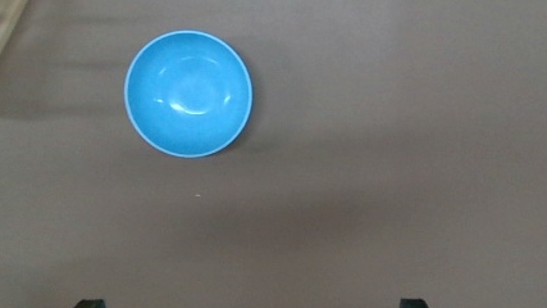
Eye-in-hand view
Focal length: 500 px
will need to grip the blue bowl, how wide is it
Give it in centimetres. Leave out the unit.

13.8

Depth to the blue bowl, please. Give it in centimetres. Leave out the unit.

56.2

